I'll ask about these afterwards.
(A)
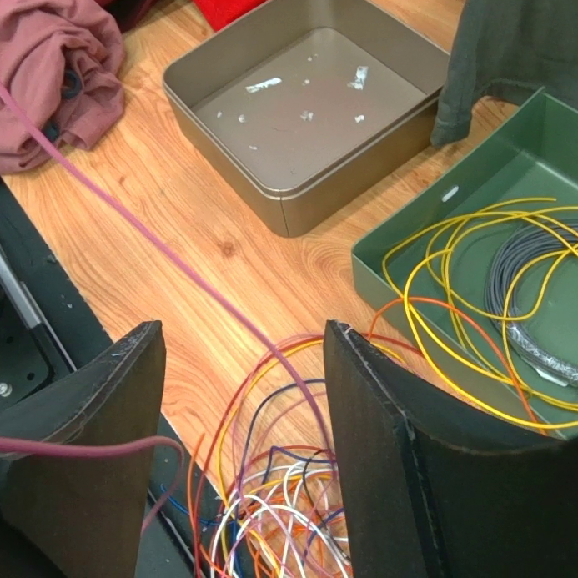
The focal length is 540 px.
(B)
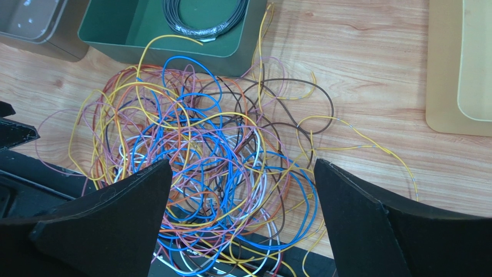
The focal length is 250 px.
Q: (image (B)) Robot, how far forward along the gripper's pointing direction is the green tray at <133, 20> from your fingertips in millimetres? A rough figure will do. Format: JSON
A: {"value_mm": 272}
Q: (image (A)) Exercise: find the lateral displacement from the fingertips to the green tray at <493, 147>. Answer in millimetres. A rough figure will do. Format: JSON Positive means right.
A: {"right_mm": 176}
